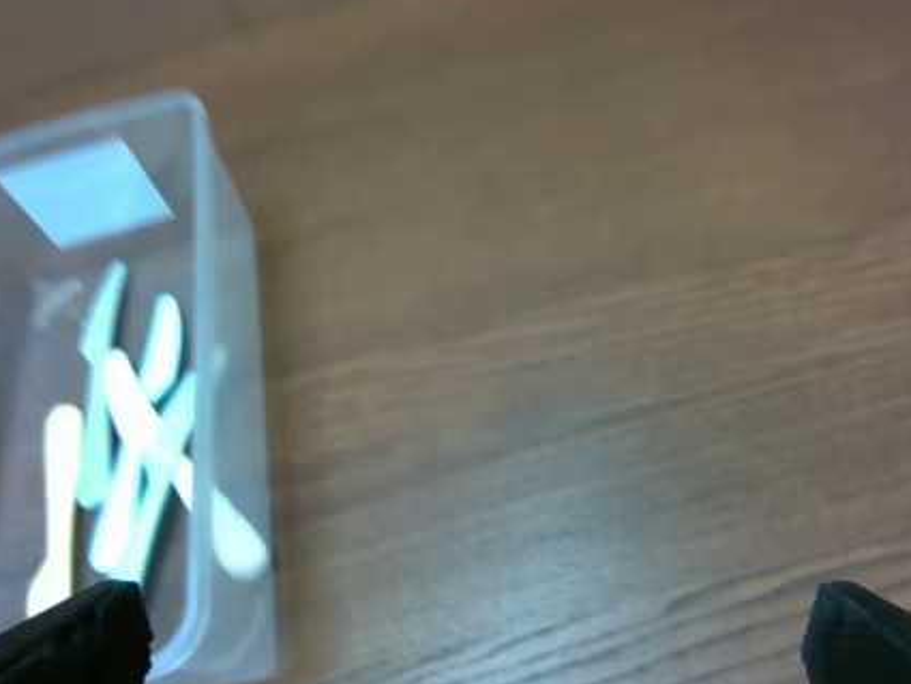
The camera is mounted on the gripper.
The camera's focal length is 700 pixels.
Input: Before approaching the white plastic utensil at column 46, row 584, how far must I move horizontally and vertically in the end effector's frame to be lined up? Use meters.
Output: You'd move 0.21 m left and 0.17 m down.
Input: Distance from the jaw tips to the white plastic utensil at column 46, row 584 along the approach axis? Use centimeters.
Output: Roughly 20 cm ahead of the tips.
